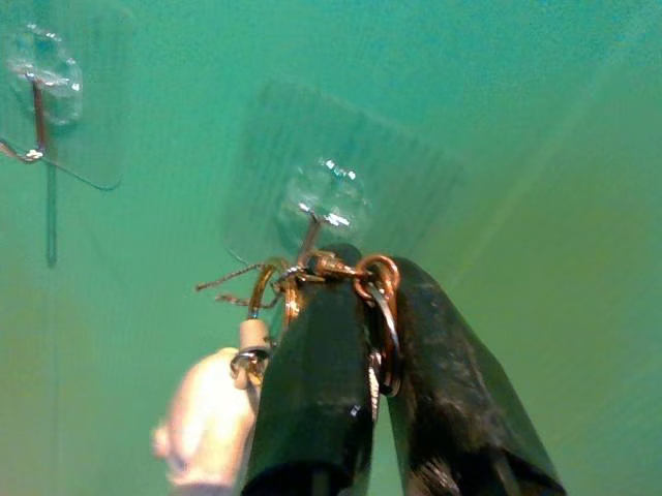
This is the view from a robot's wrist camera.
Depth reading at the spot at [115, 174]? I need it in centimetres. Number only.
15.6
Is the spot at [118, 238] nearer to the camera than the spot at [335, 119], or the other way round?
spot at [335, 119]
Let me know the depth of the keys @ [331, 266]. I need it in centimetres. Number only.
10.0
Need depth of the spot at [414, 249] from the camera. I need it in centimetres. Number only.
11.7
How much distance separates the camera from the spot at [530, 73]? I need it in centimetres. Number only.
9.3
